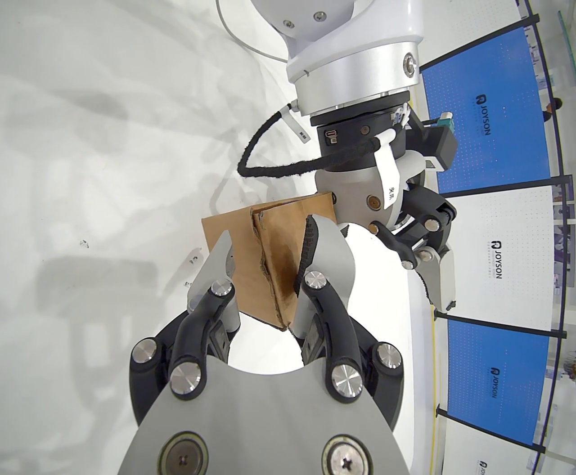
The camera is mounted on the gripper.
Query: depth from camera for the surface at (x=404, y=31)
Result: about 9 cm
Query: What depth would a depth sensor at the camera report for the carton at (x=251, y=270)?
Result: about 14 cm
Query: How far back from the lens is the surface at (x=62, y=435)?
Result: about 12 cm
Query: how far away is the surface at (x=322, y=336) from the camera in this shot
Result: about 7 cm
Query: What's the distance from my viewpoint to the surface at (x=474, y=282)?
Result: about 219 cm
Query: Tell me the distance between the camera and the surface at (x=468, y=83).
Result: about 193 cm
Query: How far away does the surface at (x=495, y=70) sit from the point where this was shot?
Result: about 173 cm
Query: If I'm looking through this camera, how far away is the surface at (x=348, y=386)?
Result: about 5 cm
